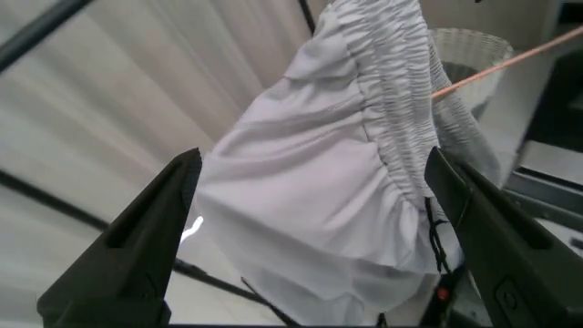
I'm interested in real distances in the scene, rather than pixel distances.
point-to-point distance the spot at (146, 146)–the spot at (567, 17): 1.93 m
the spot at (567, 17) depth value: 1.30 m
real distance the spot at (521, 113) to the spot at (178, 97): 1.45 m
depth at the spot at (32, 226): 1.05 m
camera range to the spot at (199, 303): 1.33 m
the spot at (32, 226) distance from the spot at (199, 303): 0.71 m
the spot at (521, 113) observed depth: 1.23 m
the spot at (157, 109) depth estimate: 1.22 m
